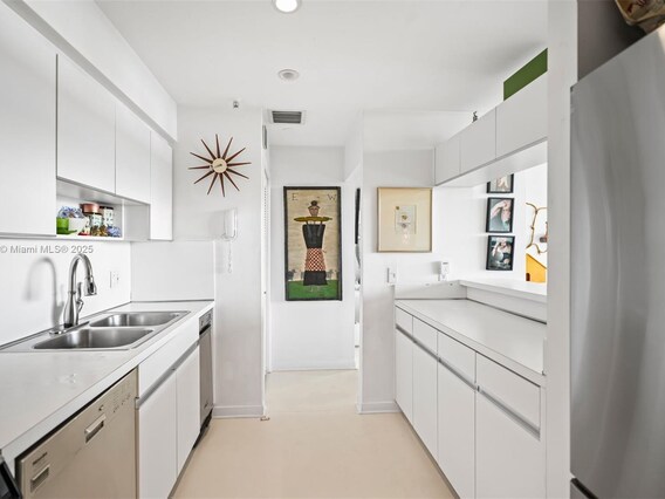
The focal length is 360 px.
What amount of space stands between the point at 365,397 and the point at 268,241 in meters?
1.81

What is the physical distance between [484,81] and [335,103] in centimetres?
106

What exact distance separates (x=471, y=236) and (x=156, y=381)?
2.56m

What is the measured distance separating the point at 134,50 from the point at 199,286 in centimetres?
166

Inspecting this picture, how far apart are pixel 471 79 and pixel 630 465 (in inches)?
93.1

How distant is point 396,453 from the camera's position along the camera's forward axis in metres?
2.44

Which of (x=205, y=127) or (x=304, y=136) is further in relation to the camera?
(x=304, y=136)

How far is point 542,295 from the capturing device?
1974 mm

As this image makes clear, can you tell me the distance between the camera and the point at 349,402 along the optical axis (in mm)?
3213

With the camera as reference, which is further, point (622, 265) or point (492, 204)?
point (492, 204)

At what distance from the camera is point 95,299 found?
7.22 feet

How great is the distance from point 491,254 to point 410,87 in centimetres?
150

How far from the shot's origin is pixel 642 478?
0.75 meters

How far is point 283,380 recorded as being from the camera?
374 cm

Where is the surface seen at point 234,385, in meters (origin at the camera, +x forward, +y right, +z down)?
(2.93, -0.80, 1.12)

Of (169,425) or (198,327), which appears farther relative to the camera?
(198,327)

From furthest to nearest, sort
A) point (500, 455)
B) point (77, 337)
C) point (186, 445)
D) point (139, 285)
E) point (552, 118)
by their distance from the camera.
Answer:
1. point (139, 285)
2. point (186, 445)
3. point (77, 337)
4. point (500, 455)
5. point (552, 118)

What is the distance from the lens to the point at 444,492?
2070 millimetres

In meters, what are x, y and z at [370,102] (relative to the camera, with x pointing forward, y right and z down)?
(2.85, 0.29, -1.15)

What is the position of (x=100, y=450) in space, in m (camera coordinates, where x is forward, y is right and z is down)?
(1.19, -0.79, 0.68)

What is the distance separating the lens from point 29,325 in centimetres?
163

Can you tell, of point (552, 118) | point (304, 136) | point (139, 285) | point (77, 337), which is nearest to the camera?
point (552, 118)

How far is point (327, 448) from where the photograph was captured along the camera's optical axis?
2493mm
